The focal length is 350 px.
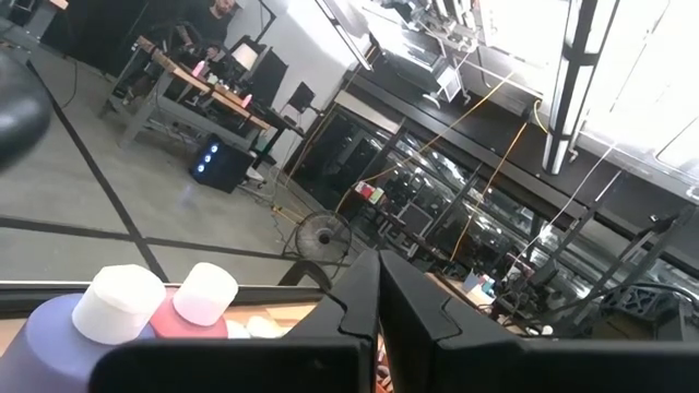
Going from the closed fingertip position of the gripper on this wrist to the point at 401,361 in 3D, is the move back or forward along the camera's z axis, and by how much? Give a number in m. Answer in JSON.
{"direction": "back", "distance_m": 0.028}

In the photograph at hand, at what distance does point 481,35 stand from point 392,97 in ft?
5.418

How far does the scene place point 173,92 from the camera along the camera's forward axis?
3088 mm

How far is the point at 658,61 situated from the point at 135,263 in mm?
3481

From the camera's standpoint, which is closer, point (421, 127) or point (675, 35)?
point (675, 35)

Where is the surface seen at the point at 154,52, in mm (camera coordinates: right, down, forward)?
(-1638, -1221, 2911)

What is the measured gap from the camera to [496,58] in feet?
11.568

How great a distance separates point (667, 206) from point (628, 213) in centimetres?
32.0

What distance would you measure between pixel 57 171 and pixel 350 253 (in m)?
2.504

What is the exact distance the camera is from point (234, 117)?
138.77 inches

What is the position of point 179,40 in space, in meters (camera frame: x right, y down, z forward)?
(-1.558, -1.440, 3.177)

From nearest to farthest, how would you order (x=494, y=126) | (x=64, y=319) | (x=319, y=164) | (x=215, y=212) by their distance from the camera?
(x=64, y=319)
(x=215, y=212)
(x=494, y=126)
(x=319, y=164)

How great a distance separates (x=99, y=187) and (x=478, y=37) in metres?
3.313

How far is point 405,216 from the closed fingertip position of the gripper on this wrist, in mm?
4018

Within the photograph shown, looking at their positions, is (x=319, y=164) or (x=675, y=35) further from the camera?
(x=319, y=164)

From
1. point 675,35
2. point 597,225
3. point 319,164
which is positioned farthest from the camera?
point 319,164

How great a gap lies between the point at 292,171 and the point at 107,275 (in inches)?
197.35

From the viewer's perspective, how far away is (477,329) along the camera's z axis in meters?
0.061

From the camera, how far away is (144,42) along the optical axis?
3.047m

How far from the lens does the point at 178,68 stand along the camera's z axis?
109.98 inches

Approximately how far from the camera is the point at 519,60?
3.357 m

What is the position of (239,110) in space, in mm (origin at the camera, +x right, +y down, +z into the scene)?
(-1062, -844, 3347)

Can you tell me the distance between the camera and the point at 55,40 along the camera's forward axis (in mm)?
3443

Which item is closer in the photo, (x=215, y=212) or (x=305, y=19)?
(x=215, y=212)

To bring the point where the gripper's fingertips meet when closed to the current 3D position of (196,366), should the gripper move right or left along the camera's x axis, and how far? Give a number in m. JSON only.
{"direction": "left", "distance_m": 0.026}

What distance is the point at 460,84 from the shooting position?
433.2cm

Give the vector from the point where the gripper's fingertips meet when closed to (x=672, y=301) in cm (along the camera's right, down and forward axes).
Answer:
(33.3, 9.0, 26.5)
